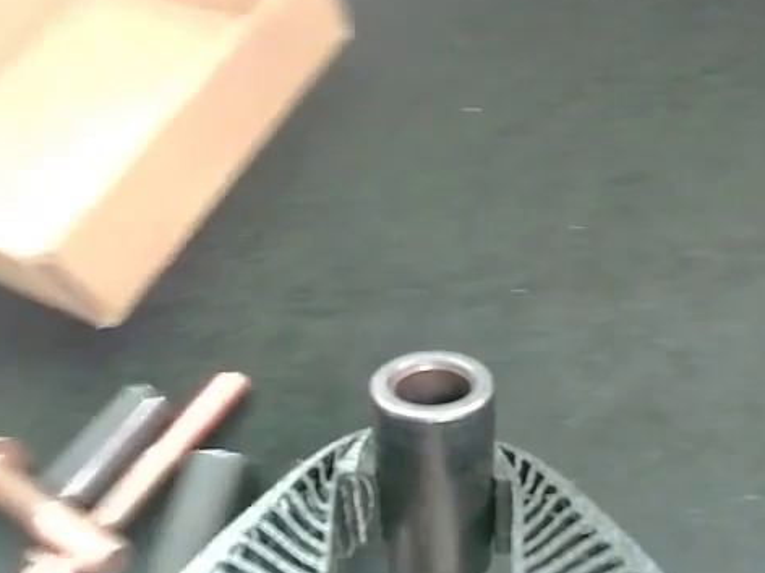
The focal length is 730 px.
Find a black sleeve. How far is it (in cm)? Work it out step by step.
Position in the image: (430, 450)
Edges: (378, 476), (493, 469)
Span in pixels = sqrt((493 - 378)^2 + (476 - 469)^2) = 115 px
Physical span: about 1.8 cm
Depth = focal length * physical span / span in pixels = 730 * 1.8 / 115 = 11.4 cm
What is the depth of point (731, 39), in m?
0.279
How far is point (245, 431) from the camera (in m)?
0.230
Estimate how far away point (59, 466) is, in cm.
21.1
